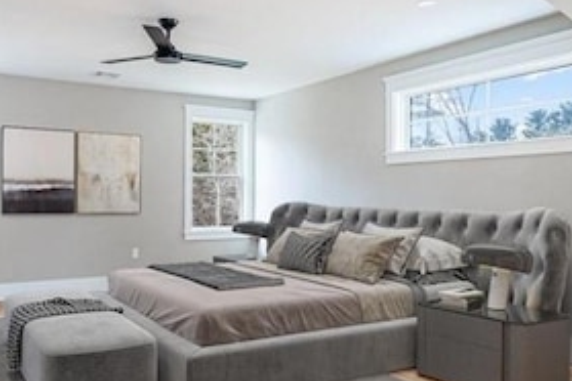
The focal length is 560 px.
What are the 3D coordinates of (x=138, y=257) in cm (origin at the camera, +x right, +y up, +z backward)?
(-191, -86, -709)

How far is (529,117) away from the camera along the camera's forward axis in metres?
4.52

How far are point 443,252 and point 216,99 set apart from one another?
170 inches

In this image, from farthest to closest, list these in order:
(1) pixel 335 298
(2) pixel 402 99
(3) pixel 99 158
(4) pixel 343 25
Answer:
(3) pixel 99 158 → (2) pixel 402 99 → (4) pixel 343 25 → (1) pixel 335 298

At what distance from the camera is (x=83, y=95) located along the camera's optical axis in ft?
21.9

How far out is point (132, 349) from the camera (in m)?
2.99

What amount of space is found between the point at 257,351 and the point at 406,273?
5.44 ft

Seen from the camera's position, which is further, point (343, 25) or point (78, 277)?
point (78, 277)

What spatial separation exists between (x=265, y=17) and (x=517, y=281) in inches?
105

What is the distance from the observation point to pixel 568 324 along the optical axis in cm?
345

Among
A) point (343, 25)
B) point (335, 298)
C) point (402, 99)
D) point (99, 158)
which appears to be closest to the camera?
point (335, 298)

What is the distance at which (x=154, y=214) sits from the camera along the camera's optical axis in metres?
7.20

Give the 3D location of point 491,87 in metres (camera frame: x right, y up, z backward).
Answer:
(1.71, 0.87, -4.82)

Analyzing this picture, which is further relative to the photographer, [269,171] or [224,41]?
[269,171]

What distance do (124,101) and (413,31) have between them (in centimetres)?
382

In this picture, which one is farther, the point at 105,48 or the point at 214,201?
the point at 214,201

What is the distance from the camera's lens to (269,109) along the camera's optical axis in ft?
25.4

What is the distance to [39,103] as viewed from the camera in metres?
6.39

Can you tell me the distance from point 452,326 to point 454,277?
36.9 inches

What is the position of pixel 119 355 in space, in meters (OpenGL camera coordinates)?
(-0.90, -0.89, -2.94)

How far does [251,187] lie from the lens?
316 inches

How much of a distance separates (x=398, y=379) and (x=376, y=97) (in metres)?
3.19

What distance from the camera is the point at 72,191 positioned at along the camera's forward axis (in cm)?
660
